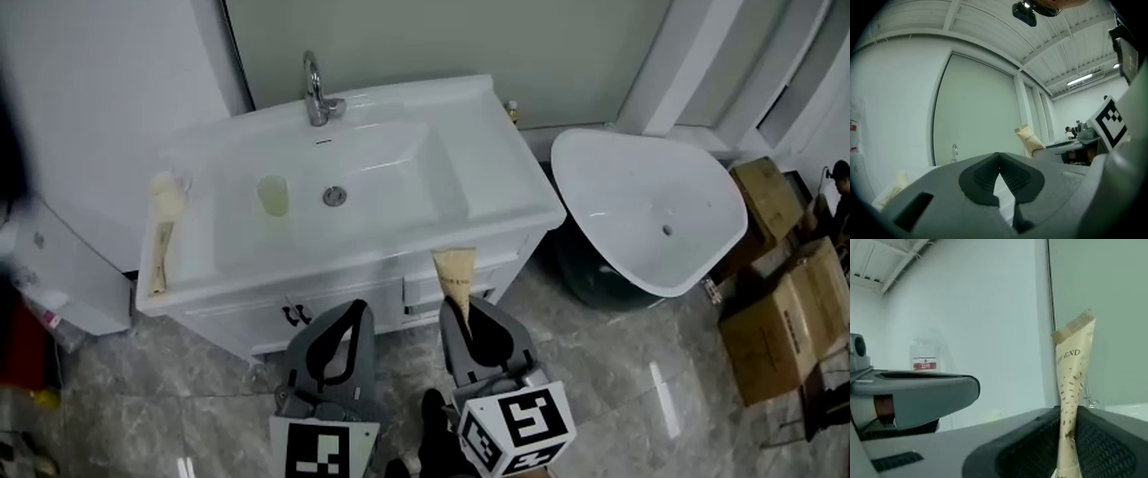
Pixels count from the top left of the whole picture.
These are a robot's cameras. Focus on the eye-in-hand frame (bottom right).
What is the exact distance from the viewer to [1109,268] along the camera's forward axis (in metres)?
0.669

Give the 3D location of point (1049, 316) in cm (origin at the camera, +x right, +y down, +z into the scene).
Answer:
(29.8, -25.7, 94.0)

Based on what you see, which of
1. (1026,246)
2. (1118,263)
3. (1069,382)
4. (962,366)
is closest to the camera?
(1069,382)

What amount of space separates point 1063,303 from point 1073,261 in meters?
0.291

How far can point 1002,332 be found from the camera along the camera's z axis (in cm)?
101.7

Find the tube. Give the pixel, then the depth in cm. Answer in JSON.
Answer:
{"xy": [1069, 423], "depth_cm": 9.3}

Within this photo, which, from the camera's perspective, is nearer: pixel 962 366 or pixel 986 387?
pixel 986 387

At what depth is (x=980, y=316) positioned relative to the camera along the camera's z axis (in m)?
1.155

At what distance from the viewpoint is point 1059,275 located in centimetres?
89.4

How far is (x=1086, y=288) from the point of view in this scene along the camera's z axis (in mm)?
775

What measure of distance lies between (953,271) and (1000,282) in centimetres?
69.8

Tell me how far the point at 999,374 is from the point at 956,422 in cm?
67.4

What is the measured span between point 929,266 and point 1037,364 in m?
1.877

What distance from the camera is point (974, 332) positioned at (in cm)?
120.3

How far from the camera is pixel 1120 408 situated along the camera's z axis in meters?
0.560

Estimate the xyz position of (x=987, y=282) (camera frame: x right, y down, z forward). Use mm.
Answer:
(-109, -525, 1119)

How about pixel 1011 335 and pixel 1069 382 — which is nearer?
pixel 1069 382

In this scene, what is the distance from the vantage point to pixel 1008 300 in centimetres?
97.8
